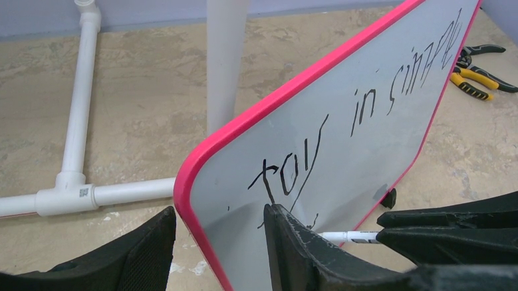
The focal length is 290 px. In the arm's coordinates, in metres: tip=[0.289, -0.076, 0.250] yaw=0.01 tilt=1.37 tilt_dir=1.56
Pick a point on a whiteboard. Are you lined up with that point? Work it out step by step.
Whiteboard: at (313, 154)
Where the gripper would land if lowered straight down: (225, 208)
Error right in the image: about 0.056 m
Error up in the image: about 0.043 m
Image right, in the arm's axes = (cos(yaw), sin(yaw)) = (cos(0.01), sin(0.01)) = (1.000, 0.010)
Image up, in the arm's axes = (-sin(yaw), cos(yaw)) = (-0.010, 1.000)
Move = error right * image right + error up * image up = 0.056 * (1.000, 0.010) + 0.043 * (-0.010, 1.000) = (0.056, 0.044) m
New position = tip + move = (0.289, -0.076) + (0.056, 0.044) = (0.345, -0.032) m
Length of the move = sqrt(0.056^2 + 0.044^2) = 0.071 m
Lined up (within 0.02 m)? 0.071 >= 0.02, so no
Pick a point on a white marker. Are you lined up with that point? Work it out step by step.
White marker: at (360, 237)
Where the gripper would land if lowered straight down: (225, 208)
Error right in the image: about 0.110 m
Error up in the image: about 0.009 m (measured in the arm's xy plane; from this camera angle, the point appears below the landing spot)
Image right, in the arm's axes = (cos(yaw), sin(yaw)) = (cos(0.01), sin(0.01)) = (1.000, 0.010)
Image up, in the arm's axes = (-sin(yaw), cos(yaw)) = (-0.010, 1.000)
Move = error right * image right + error up * image up = 0.110 * (1.000, 0.010) + 0.009 * (-0.010, 1.000) = (0.110, 0.010) m
New position = tip + move = (0.289, -0.076) + (0.110, 0.010) = (0.399, -0.066) m
Length of the move = sqrt(0.110^2 + 0.010^2) = 0.110 m
Lined up (within 0.02 m)? 0.110 >= 0.02, so no
